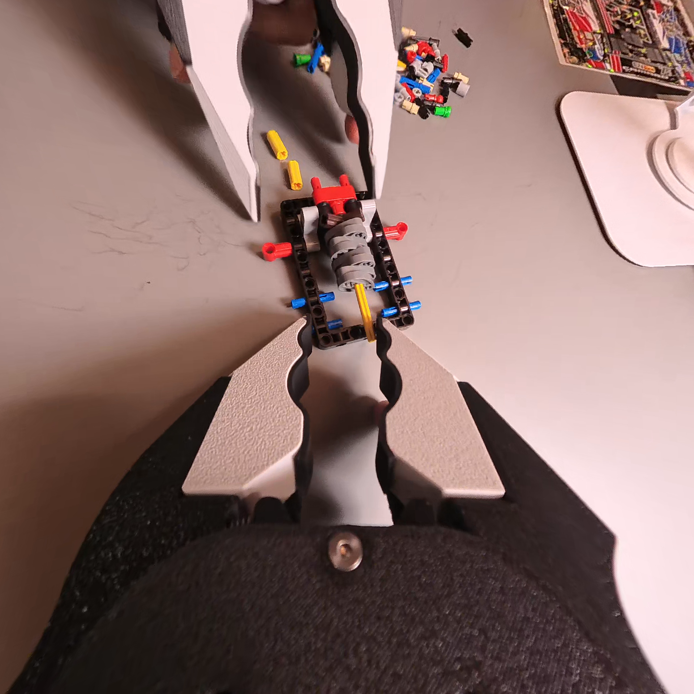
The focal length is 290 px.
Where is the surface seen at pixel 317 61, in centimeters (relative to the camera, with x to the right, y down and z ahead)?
(-2.1, -20.4, 20.8)

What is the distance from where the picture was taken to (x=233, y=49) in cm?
12.1

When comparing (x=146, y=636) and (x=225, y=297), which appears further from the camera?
(x=225, y=297)

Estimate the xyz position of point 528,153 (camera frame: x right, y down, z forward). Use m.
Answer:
(0.142, -0.152, 0.228)

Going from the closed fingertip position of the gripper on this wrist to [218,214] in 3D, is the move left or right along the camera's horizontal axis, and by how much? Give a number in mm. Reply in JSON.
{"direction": "left", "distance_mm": 74}

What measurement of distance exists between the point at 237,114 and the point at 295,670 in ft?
0.592

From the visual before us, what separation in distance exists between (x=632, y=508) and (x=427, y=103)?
0.298 m

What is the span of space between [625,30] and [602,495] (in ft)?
1.487

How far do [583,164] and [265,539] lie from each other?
32.4cm

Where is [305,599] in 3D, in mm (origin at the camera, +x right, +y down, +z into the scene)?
(-6, 38, 44)

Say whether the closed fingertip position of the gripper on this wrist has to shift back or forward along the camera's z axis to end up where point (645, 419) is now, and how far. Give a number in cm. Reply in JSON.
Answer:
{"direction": "forward", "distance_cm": 3.3}

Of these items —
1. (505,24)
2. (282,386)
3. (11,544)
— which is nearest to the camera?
(282,386)

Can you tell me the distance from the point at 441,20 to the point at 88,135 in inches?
11.46

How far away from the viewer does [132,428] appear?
0.439 feet

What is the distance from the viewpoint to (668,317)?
211mm

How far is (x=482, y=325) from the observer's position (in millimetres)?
182

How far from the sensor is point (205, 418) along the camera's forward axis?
0.260ft

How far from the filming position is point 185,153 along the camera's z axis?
17.4 cm

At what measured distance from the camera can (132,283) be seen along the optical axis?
5.91 inches

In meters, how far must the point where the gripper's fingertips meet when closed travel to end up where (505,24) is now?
0.333

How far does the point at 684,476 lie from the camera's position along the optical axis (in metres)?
0.179

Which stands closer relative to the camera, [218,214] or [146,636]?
[146,636]

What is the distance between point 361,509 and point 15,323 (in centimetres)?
18.6

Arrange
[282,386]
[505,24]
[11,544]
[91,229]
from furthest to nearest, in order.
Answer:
[505,24], [91,229], [11,544], [282,386]

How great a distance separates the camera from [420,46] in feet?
0.747

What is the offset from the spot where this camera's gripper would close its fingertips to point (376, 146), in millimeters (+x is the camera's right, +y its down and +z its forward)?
(16, -94, 4)

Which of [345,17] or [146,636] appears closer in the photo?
[146,636]
